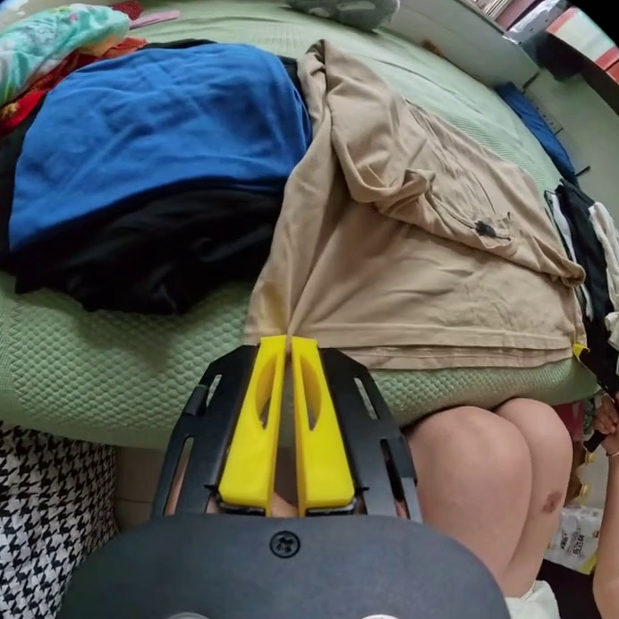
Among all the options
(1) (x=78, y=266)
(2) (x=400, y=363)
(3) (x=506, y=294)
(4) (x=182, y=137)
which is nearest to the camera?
(1) (x=78, y=266)

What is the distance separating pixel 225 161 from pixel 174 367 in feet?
0.447

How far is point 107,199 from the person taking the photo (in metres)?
0.117

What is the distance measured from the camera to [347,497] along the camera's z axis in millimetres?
55

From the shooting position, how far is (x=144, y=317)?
0.144 meters

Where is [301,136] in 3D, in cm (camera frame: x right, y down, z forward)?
(-0.3, -12.7, 16.3)

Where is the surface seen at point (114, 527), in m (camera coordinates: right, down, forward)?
(-0.451, 0.484, 0.314)

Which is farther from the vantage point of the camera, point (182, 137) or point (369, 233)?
point (369, 233)

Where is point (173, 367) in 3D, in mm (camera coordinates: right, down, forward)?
(-88, 35, 145)

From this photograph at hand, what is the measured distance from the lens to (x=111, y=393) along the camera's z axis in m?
0.131

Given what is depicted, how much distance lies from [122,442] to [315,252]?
21.6 centimetres

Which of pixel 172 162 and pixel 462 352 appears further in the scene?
pixel 462 352

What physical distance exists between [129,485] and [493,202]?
34.96 inches

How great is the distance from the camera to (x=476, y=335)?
218 millimetres

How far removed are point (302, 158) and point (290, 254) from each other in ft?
0.231

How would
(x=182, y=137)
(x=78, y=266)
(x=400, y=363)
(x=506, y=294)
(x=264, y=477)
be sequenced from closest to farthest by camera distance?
(x=264, y=477), (x=78, y=266), (x=182, y=137), (x=400, y=363), (x=506, y=294)

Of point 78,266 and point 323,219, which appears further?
point 323,219

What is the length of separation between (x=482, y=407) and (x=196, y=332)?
0.304 m

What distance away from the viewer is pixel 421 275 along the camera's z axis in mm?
211

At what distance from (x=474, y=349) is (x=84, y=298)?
0.318m

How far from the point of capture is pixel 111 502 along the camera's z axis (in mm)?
322

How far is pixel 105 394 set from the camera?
13.0cm

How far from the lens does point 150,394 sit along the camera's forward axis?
140 mm
